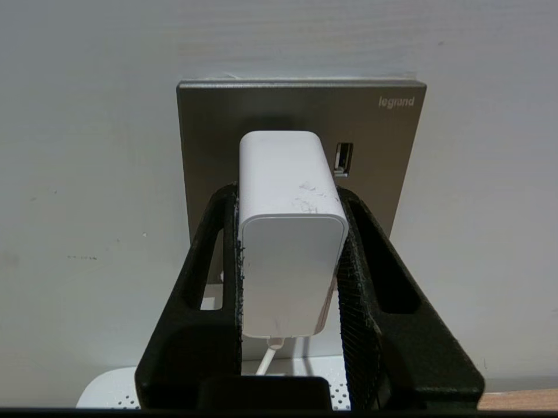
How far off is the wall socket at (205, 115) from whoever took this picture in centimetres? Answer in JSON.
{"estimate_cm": 13.6}
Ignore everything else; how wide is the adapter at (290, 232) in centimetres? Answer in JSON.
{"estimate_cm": 3.2}
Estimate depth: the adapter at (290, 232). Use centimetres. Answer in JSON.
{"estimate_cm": 11.1}
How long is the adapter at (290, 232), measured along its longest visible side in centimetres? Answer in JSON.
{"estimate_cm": 7.6}
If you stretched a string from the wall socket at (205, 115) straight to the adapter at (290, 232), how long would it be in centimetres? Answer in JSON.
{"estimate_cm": 5.6}
